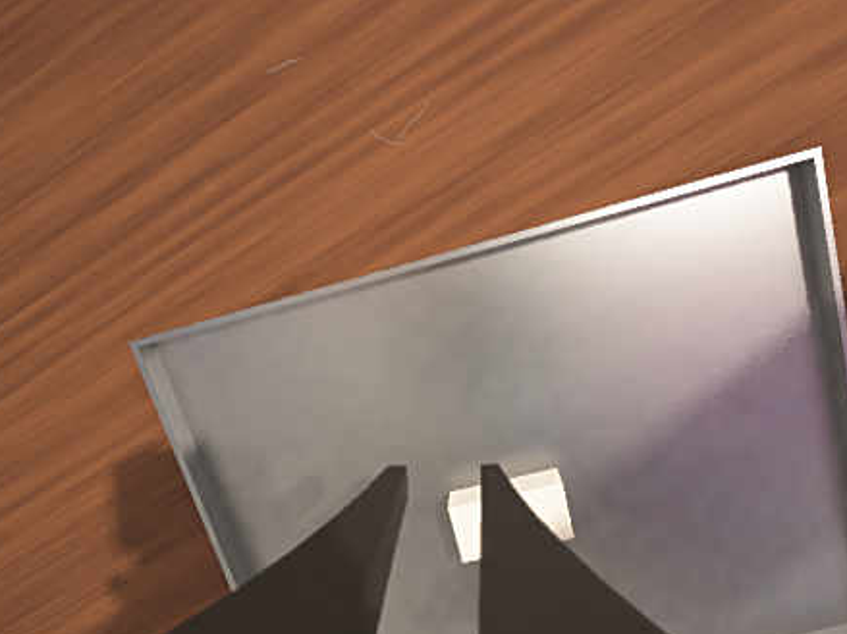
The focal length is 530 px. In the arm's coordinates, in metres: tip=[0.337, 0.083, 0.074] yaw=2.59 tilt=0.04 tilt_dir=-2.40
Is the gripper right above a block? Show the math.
Block: at (533, 488)
Going straight down, the gripper lands at: (458, 373)
Error right in the image ≈ 0.031 m
Error up in the image ≈ -0.046 m
Image right, in the arm's axes = (cos(yaw), sin(yaw)) = (cos(2.59), sin(2.59)) = (-0.852, 0.524)
Image up, in the arm's axes = (-sin(yaw), cos(yaw)) = (-0.524, -0.852)
Move = error right × image right + error up × image up = 0.031 × (-0.852, 0.524) + (-0.046) × (-0.524, -0.852) = (-0.002, 0.055) m
New position = tip + move = (0.337, 0.083) + (-0.002, 0.055) = (0.335, 0.138) m
Distance to move = √((-0.002)² + 0.055²) = 0.055 m
Lined up (within 0.02 m)? 0.055 ≥ 0.02, so no
